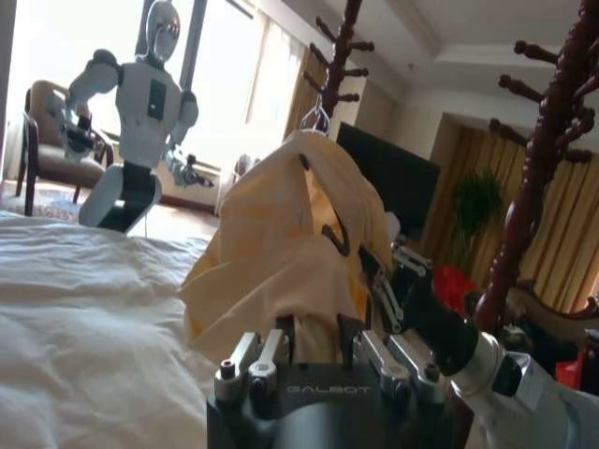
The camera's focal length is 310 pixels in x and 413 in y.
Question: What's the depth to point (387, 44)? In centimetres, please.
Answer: 410.7 centimetres

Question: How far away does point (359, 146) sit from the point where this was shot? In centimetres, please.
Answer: 451.0 centimetres

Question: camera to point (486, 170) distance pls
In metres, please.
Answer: 4.807 metres

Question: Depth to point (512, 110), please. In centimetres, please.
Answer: 413.1 centimetres

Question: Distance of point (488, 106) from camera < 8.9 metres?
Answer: yes

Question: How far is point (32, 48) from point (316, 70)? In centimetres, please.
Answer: 366.8 centimetres

